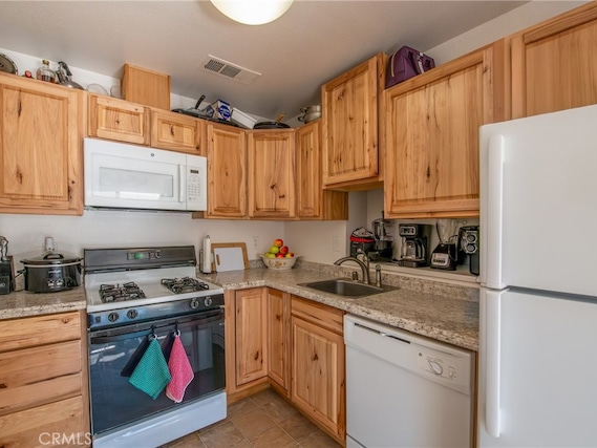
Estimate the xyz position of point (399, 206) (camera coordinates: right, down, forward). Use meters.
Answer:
(0.58, -0.10, 1.65)

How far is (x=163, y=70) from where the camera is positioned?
6.91 ft

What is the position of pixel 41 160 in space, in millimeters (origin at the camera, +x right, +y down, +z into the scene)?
(-1523, -379, 1702)

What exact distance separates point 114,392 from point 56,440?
0.31 metres

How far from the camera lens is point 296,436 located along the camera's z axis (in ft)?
5.82

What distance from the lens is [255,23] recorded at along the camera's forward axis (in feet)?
4.40

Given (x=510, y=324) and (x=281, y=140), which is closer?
(x=510, y=324)

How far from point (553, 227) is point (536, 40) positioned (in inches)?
34.5

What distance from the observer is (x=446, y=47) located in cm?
178

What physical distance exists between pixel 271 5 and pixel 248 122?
1.38m

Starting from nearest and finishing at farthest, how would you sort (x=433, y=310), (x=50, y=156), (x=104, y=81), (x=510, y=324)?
1. (x=510, y=324)
2. (x=433, y=310)
3. (x=50, y=156)
4. (x=104, y=81)

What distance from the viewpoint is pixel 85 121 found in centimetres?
181

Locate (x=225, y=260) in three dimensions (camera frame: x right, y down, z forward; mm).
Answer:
(-673, 338, 2627)

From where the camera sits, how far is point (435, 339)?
3.84 feet

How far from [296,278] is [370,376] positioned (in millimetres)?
979

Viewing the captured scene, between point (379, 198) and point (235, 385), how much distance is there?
1774 millimetres

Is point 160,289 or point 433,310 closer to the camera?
point 433,310

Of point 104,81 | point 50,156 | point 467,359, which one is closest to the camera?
point 467,359

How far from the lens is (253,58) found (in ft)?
6.31

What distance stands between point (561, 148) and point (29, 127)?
2476mm

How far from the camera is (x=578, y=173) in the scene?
757 millimetres

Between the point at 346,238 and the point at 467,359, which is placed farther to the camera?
the point at 346,238

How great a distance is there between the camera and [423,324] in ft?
3.93
